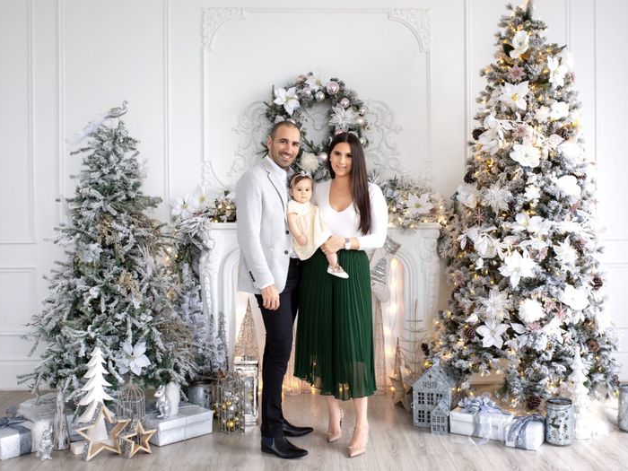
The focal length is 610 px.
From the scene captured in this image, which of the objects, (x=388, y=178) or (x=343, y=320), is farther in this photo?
(x=388, y=178)

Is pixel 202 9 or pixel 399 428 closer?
pixel 399 428

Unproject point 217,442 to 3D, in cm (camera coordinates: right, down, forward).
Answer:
(-55, 119, 352)

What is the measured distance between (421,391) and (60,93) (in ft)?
11.3

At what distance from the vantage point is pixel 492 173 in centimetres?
399

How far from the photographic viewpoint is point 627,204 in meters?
4.82

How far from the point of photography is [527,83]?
3856 millimetres

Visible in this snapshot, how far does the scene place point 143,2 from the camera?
4.73 m

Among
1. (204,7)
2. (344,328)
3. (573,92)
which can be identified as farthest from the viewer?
(204,7)

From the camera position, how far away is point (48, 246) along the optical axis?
4733 millimetres

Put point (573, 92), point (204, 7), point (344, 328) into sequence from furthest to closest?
1. point (204, 7)
2. point (573, 92)
3. point (344, 328)

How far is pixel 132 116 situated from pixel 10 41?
109cm

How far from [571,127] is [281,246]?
2.05 meters

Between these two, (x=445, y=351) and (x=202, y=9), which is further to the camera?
(x=202, y=9)

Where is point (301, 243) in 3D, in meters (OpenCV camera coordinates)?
(-0.06, 0.04, 3.27)

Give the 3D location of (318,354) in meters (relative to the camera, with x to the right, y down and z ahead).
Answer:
(0.02, 0.66, 3.37)

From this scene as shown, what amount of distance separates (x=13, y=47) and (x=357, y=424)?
3.80 m

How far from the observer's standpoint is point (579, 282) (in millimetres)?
3755

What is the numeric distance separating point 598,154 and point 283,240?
2957mm

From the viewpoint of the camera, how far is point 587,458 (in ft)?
10.5

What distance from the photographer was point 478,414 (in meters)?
3.56

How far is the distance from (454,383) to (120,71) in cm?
336

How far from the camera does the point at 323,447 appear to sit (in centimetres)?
341
